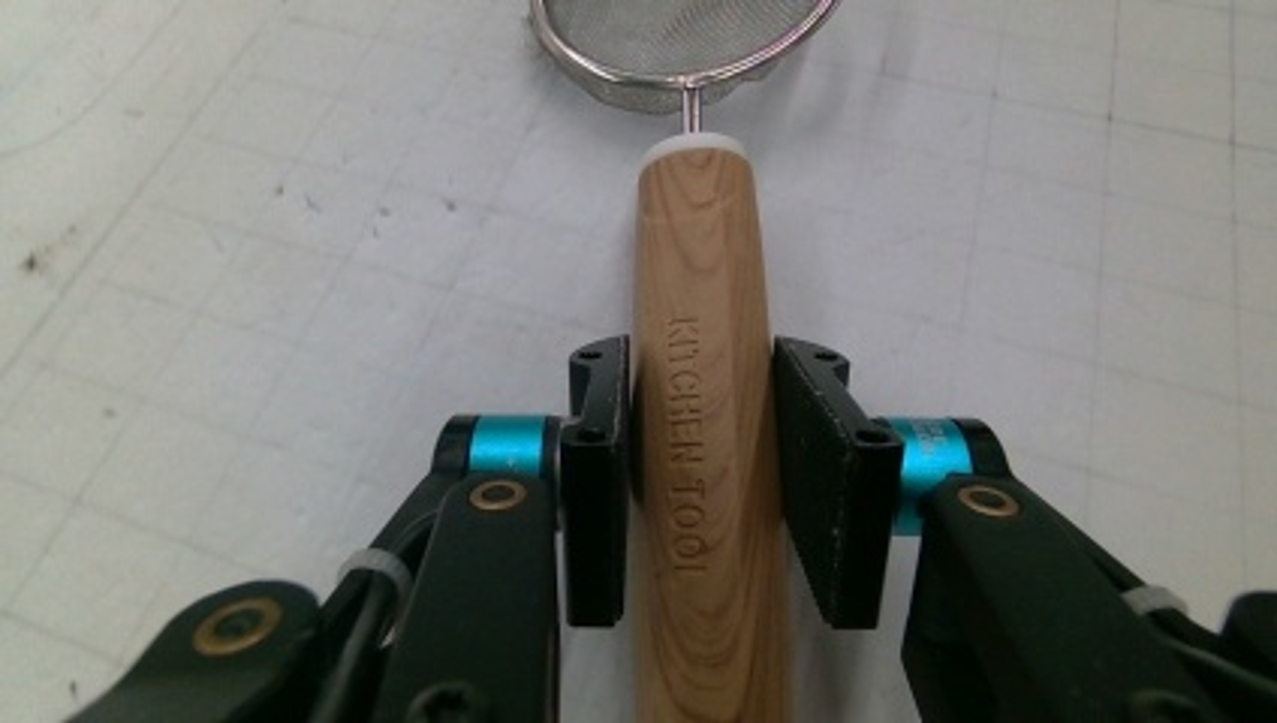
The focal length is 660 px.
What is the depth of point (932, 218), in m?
0.132
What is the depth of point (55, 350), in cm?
12.9
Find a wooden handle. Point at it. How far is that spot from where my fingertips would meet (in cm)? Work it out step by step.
Where the fingertips would meet: at (694, 405), depth: about 11.4 cm
Wooden handle: at (712, 625), depth: about 7.9 cm
Forward = object depth - fingertip depth = 7.9 - 11.4 = -3.5 cm
Right of the fingertips: about -0.1 cm
Down from the fingertips: about 2.4 cm
Distance = sqrt(forward^2 + right^2 + down^2) = sqrt((-3.5)^2 + (-0.1)^2 + 2.4^2) = 4.2 cm
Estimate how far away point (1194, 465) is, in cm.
11.0
